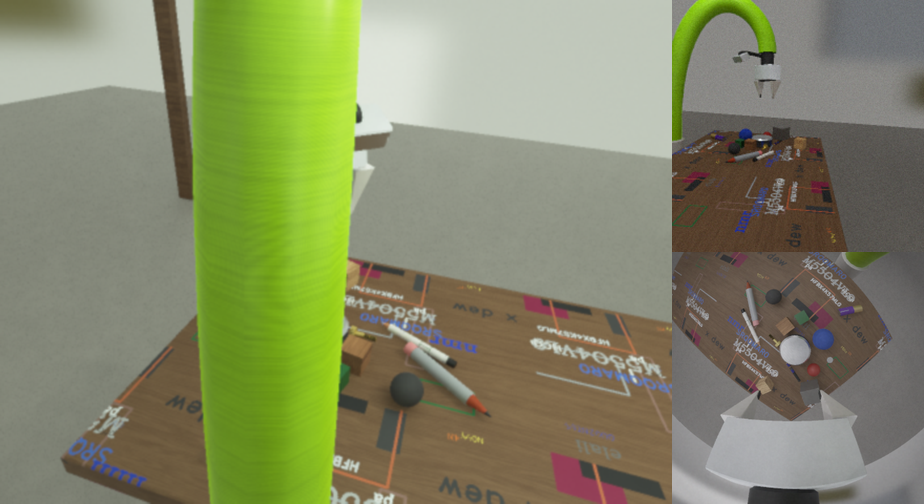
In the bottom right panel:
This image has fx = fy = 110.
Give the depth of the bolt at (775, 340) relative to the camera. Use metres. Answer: It's 0.306m away.
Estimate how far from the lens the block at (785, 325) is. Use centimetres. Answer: 26.4cm.
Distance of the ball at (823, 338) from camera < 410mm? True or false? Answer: True
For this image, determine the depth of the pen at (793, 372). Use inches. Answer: Its depth is about 14.1in.
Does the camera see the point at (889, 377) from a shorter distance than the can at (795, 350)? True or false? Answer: False
